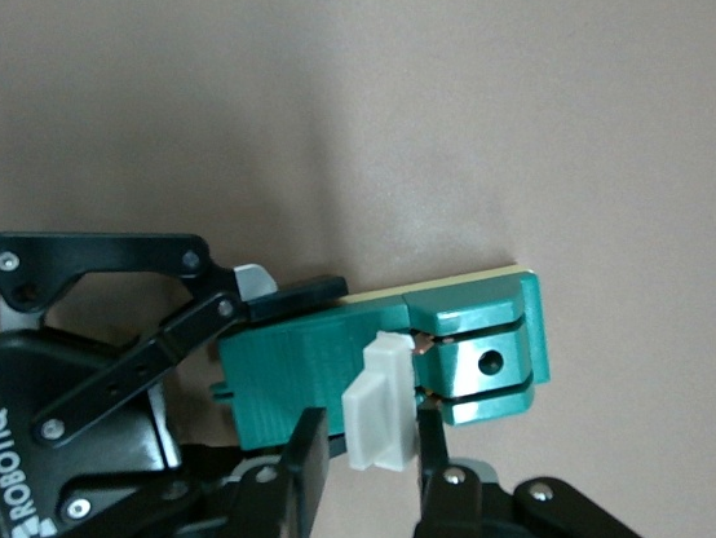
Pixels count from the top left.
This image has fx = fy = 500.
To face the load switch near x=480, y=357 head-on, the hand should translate 0.038 m right and 0.028 m up.
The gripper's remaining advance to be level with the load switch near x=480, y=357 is 0.009 m.
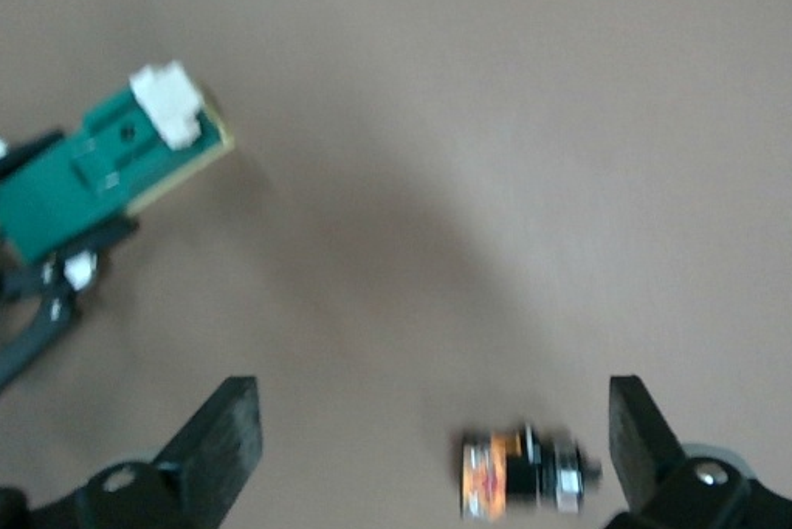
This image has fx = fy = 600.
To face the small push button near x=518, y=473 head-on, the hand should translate 0.037 m right and 0.113 m down.
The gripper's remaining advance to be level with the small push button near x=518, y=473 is 0.140 m.
